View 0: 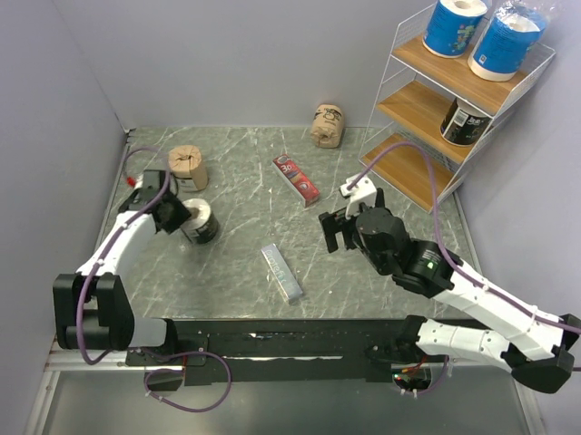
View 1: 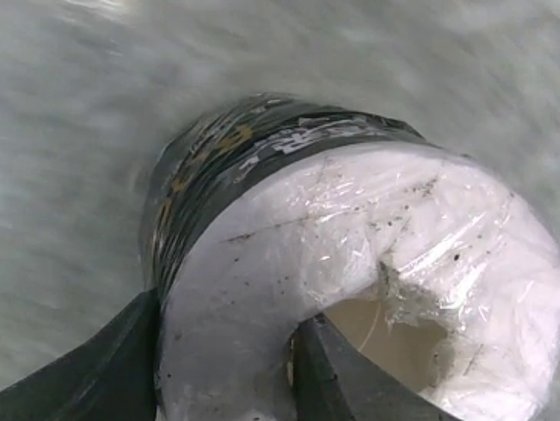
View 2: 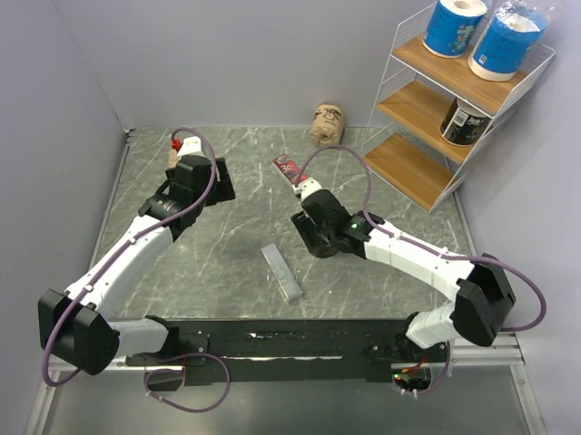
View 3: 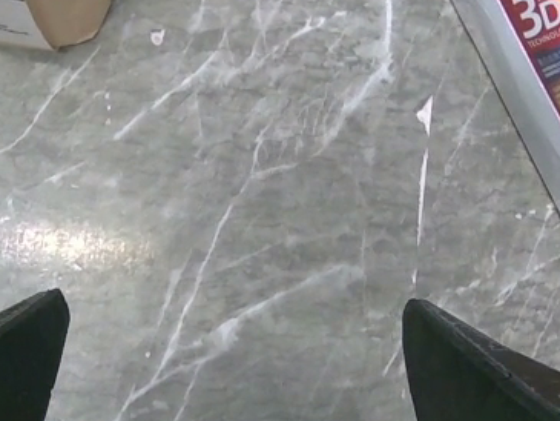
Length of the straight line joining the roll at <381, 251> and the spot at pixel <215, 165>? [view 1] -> ~1.9 inches.
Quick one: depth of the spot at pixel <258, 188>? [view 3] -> ~14.4 inches.
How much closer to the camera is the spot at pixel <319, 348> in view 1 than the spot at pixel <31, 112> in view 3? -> 9.3 inches.
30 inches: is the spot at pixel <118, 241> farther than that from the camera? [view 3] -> No.
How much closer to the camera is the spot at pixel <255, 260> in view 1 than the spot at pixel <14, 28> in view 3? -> 7.5 inches.
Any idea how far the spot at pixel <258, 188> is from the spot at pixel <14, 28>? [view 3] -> ~6.3 inches.
